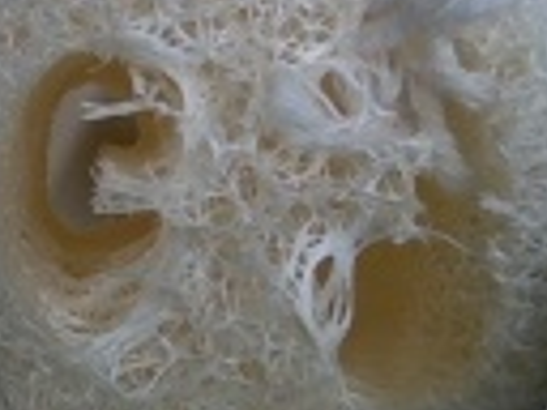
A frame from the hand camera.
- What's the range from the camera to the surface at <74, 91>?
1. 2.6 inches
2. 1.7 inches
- 1. 2.6 inches
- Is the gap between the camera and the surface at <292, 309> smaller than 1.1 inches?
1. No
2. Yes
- 1. No
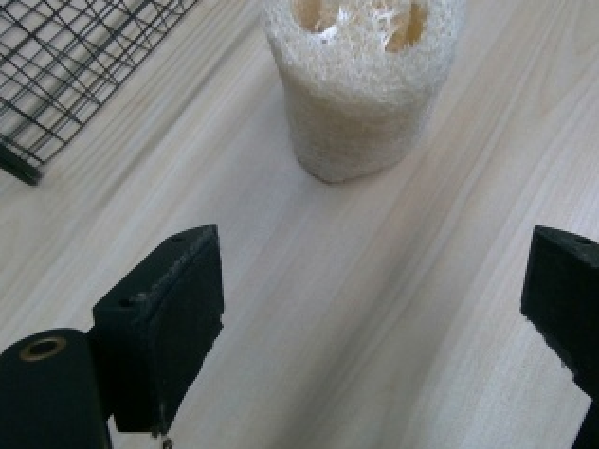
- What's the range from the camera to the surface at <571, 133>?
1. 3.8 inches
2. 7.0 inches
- 2. 7.0 inches
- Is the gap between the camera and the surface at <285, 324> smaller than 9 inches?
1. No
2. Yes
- 2. Yes
